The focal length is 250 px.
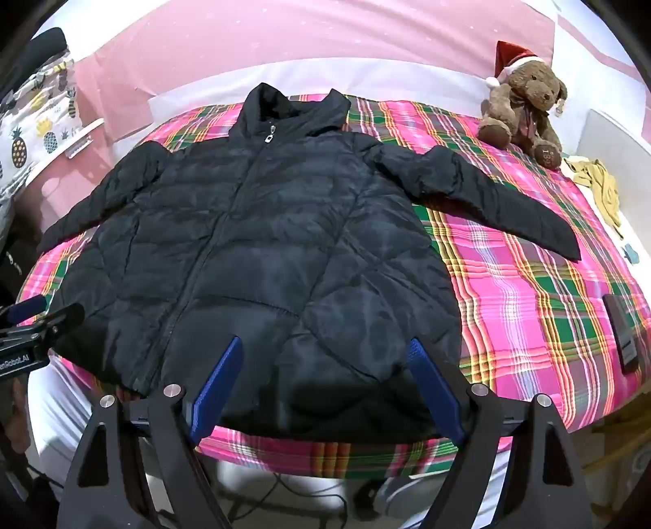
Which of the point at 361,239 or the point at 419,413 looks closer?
the point at 419,413

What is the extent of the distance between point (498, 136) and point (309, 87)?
665 mm

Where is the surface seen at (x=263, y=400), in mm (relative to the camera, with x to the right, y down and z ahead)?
(-42, 89, 157)

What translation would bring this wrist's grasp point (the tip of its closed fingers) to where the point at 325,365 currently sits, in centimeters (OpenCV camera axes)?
(0.1, 3.1, 4.5)

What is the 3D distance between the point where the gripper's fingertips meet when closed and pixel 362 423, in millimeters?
72

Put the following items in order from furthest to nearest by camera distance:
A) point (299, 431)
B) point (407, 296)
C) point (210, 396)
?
point (407, 296) > point (299, 431) > point (210, 396)

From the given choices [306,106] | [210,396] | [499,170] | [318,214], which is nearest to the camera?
[210,396]

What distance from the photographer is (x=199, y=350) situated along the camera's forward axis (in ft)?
0.566

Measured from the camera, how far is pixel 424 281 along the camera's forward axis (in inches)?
8.34

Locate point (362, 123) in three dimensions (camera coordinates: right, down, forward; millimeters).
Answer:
(106, -407, 592)

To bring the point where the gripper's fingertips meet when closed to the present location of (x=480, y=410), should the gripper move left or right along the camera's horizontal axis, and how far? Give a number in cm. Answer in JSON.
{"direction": "right", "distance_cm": 4.9}

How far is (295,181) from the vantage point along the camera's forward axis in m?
0.337

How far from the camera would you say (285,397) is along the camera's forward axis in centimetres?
15.8

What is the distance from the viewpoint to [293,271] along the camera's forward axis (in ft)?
0.759

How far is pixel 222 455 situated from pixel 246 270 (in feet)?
0.556

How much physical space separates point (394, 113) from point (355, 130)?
8.94 inches

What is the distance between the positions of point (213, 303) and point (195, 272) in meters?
0.051

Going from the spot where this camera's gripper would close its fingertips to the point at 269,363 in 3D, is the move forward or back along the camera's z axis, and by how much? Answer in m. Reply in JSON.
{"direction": "forward", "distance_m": 0.046}

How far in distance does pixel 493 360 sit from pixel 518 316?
0.236 ft

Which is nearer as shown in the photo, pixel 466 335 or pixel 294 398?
pixel 294 398

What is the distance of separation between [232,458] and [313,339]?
12.4 centimetres

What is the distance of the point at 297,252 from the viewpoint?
246 millimetres

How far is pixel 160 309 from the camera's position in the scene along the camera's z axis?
19.7 cm

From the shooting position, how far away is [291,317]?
205mm

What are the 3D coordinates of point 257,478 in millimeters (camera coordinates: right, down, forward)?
(-165, 514, 453)

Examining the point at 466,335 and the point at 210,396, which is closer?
the point at 210,396

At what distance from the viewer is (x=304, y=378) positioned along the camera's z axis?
0.167m
